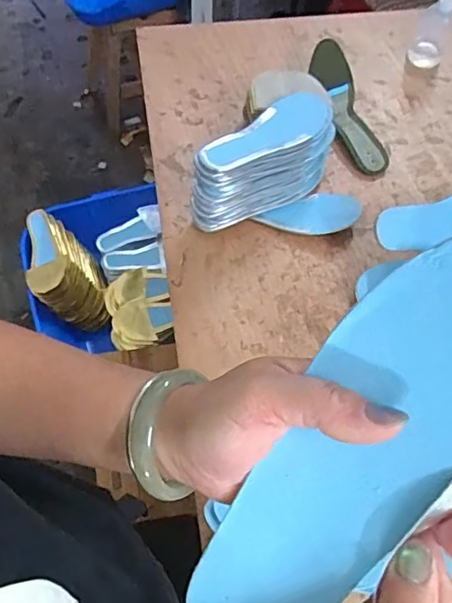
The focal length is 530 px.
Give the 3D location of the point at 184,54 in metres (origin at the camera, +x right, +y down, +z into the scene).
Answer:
(-0.079, -0.469, 1.050)

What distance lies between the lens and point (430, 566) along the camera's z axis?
8.50 inches

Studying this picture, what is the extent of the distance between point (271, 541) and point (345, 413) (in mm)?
82

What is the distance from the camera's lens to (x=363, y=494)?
0.757ft

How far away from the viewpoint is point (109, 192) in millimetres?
1550

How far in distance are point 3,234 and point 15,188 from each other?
7.25 inches

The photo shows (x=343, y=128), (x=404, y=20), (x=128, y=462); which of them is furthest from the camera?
(x=404, y=20)

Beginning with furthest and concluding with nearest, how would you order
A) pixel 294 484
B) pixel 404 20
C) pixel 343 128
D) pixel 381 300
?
pixel 404 20 > pixel 343 128 > pixel 294 484 > pixel 381 300

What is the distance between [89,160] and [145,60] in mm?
873

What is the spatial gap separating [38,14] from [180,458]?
2386 mm

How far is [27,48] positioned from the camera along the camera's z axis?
207.1cm

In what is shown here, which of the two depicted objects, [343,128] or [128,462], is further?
[343,128]

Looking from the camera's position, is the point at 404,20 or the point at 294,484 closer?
the point at 294,484

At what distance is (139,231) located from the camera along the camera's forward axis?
1.565m

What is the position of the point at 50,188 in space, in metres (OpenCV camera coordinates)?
(-0.591, -0.380, 1.812)

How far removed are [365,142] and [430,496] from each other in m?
0.852

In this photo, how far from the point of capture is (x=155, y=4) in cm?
145.8

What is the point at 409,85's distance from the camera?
1.059 meters

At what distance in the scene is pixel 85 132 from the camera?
1.905 metres

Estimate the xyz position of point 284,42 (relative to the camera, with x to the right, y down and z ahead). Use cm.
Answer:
(11.3, -50.1, 107.5)

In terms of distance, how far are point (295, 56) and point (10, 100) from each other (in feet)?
4.243

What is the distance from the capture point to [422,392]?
21.7cm
